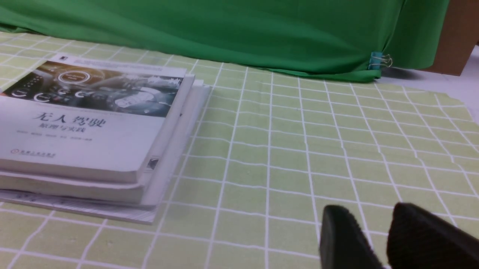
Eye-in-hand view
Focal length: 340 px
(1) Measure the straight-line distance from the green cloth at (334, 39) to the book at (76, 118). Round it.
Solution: The real-world distance between the green cloth at (334, 39) and the book at (76, 118) is approximately 44 centimeters.
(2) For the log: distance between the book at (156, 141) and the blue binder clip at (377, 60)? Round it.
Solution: From the book at (156, 141) to the blue binder clip at (377, 60) it is 43 centimeters.
